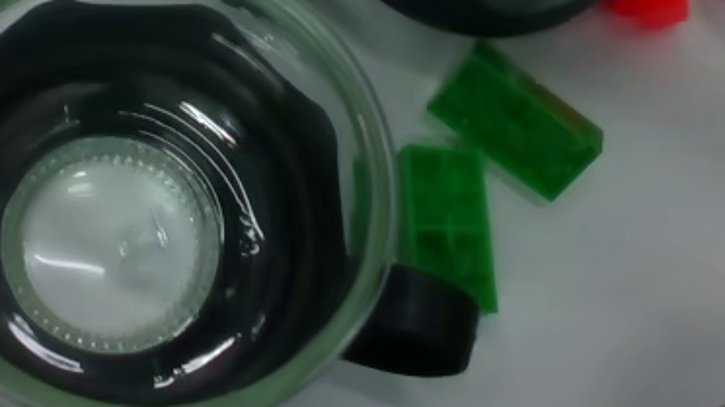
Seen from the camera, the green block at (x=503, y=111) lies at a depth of 0.24 metres.
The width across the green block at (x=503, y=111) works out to 0.02 metres.
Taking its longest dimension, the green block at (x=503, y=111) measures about 0.03 metres.
